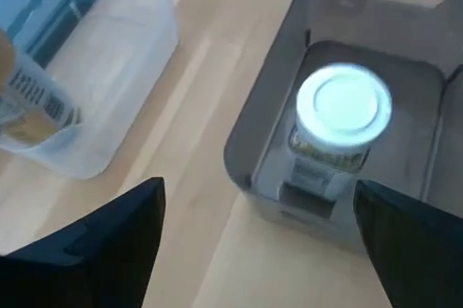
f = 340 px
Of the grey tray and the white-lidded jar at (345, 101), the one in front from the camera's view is the white-lidded jar.
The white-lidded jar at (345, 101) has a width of 38 mm.
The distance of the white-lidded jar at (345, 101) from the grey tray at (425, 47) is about 166 mm.
